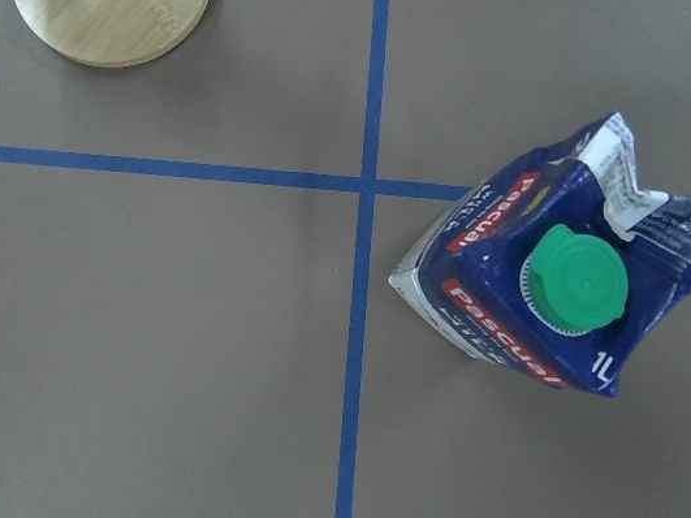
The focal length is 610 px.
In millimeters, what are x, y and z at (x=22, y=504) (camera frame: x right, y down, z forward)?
(-195, 148, 364)

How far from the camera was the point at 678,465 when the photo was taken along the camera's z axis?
38.5 centimetres

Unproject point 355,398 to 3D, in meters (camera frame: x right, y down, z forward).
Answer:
(0.006, 0.087, 0.379)

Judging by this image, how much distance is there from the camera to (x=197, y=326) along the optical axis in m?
0.377

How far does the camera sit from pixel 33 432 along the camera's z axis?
1.206 feet

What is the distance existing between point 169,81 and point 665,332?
1.173ft

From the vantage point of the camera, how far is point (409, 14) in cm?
39.8

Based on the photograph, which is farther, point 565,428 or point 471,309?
point 565,428

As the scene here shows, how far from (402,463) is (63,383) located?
21.5cm

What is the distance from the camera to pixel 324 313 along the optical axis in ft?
1.252

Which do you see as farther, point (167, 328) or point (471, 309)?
point (167, 328)

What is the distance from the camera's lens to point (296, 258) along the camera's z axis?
383 mm

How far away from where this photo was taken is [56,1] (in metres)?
0.377

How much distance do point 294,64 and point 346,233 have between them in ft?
0.380

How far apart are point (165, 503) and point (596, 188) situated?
0.309 metres

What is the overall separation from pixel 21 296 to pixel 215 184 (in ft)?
0.452

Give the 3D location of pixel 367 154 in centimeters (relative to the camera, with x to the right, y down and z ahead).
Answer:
(1.4, -6.8, 39.0)

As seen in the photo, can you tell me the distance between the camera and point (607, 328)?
20.0 cm

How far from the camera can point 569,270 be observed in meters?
0.190

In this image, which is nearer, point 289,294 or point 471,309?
point 471,309

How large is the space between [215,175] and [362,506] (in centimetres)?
22.6
